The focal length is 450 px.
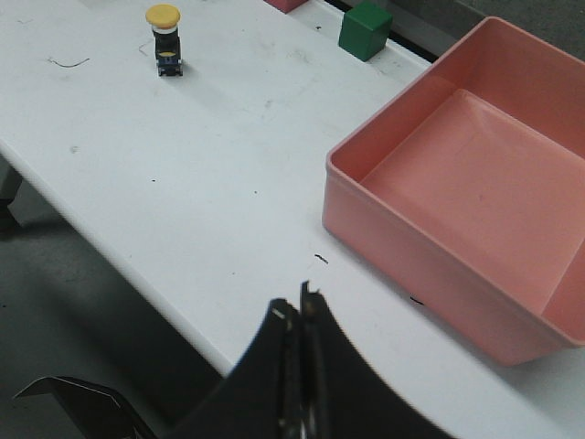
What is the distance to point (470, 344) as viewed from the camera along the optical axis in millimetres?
408

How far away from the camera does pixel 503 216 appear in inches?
19.15

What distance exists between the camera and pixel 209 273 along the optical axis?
42.4 cm

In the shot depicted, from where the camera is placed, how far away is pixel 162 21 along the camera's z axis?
503 mm

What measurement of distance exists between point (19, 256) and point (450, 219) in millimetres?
1128

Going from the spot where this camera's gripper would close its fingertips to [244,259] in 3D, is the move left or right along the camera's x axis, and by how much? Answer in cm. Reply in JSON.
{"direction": "left", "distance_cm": 4.7}

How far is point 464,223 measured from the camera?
476mm

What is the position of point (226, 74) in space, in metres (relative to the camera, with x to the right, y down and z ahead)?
(-0.080, -0.170, 0.571)

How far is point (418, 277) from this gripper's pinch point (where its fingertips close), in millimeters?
299

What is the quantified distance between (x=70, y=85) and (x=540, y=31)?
566 mm

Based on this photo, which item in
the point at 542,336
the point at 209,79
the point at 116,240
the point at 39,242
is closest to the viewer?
the point at 542,336

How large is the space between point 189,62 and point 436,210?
0.354m

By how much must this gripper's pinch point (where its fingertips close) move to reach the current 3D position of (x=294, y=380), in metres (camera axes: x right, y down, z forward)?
(-0.002, 0.001, -0.030)

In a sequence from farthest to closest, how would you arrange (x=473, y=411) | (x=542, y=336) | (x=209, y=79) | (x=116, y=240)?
(x=209, y=79), (x=116, y=240), (x=473, y=411), (x=542, y=336)

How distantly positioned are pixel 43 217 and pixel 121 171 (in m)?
0.918

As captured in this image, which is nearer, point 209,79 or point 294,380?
point 294,380

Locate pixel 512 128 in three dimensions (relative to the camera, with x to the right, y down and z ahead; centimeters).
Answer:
(27.4, -9.9, 55.8)

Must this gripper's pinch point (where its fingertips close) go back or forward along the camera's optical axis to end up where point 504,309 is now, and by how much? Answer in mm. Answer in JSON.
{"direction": "forward", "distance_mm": 222}

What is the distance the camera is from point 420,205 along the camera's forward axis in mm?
484

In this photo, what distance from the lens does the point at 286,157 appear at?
508mm

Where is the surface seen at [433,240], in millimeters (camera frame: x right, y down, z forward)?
(110, 24, 345)

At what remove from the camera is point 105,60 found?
0.564 metres

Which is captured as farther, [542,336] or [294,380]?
[542,336]

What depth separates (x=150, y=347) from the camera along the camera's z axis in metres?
1.080

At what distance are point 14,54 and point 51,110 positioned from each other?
0.366 ft

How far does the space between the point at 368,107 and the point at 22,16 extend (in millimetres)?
468

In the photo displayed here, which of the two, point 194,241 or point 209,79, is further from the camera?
point 209,79
